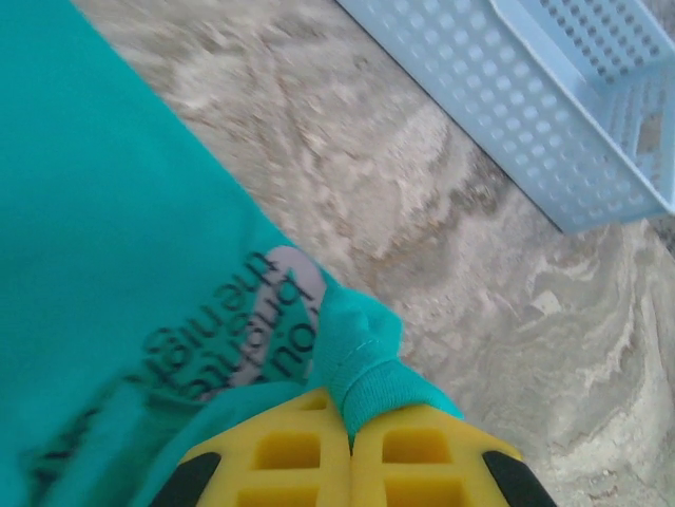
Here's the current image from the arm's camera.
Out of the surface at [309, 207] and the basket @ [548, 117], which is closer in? surface at [309, 207]
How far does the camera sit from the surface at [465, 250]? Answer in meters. 0.299
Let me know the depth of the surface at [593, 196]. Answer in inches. 12.6
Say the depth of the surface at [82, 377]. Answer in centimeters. 16.3
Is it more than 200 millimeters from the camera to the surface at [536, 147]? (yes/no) Yes
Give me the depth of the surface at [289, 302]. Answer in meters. 0.213
